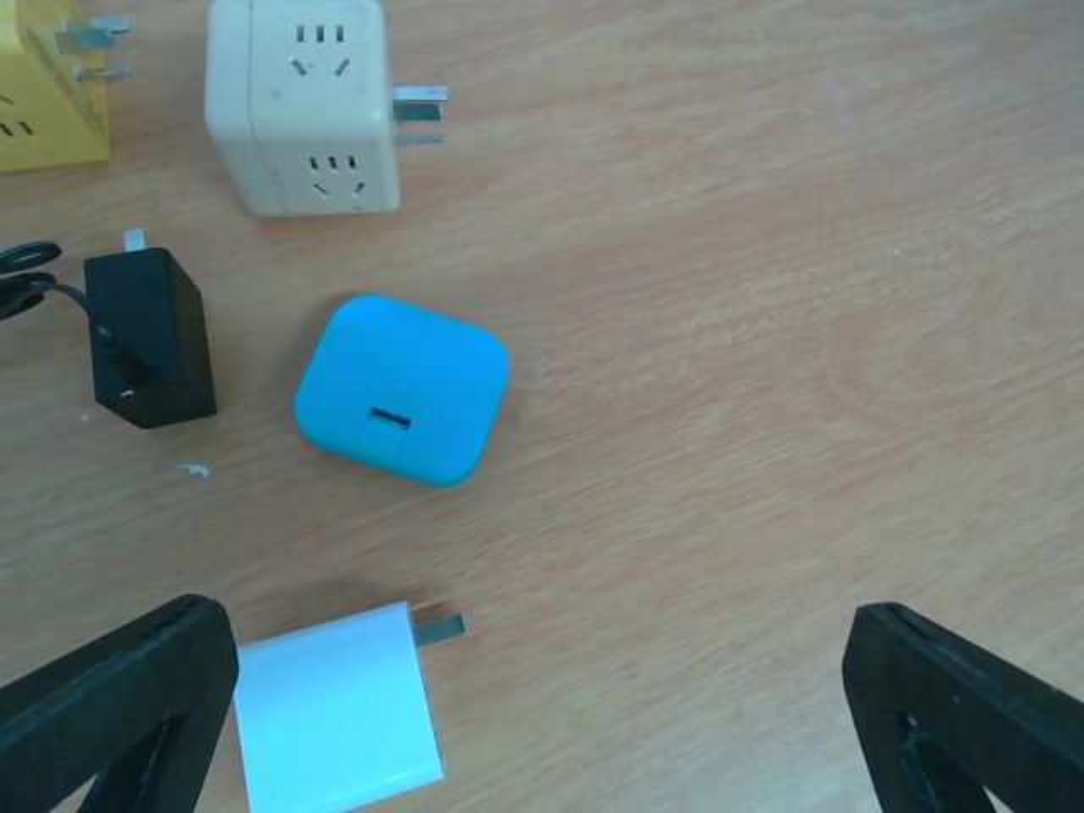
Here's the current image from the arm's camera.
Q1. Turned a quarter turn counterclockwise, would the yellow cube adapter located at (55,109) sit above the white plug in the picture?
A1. no

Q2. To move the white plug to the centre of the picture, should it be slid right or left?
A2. right

